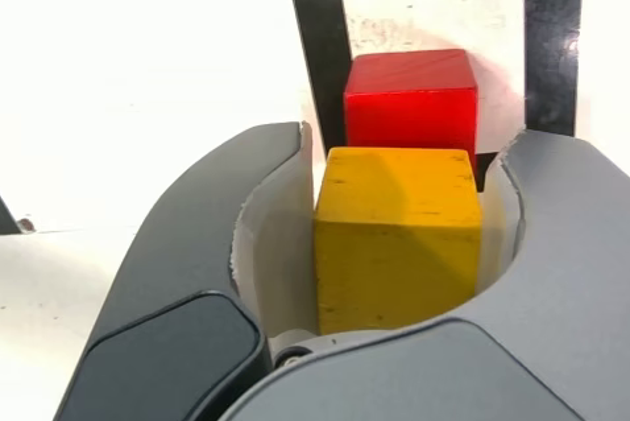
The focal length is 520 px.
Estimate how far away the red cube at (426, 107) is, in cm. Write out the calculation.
Actual size ~ 4.0 cm
Edge pixels: (344, 107), (476, 107)
Size in pixels = 476 - 344 = 132 px
Depth = focal length * actual size / size in pixels = 520 * 4.0 / 132 = 15.8 cm
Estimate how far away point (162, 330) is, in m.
0.07
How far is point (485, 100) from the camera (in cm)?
19.4
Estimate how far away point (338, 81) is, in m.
0.20
